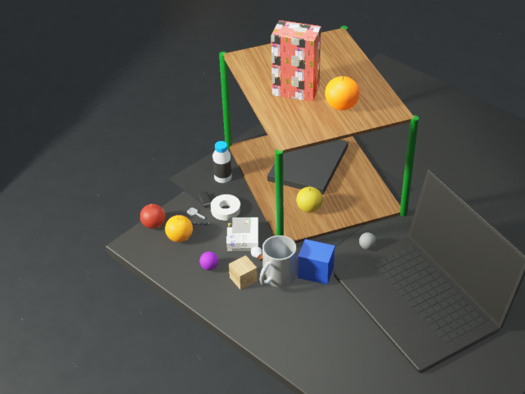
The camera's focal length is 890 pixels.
### Find the depth of the ball @ (208, 261). Use metres. Just the number.
2.03

### Estimate the distance from the camera to the block @ (316, 262). Use metres. Just the number.
1.98

### Estimate depth: the box @ (311, 166). Use metres. Just the number.
2.27

### quick q: point (386, 204) farther from cam than point (522, 2)? Answer yes or no.
No.

### Give me the direct distance from the ball @ (208, 261) to the box @ (311, 166). Use metres. Just the number.
0.41

